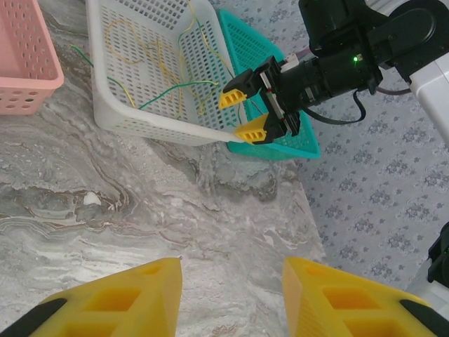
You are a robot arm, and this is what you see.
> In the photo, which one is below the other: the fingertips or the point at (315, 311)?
the point at (315, 311)
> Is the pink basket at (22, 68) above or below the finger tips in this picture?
above
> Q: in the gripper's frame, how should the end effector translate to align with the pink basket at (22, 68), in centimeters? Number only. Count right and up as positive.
[-26.2, 3.8]
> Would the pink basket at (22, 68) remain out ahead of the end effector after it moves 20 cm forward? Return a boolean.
true
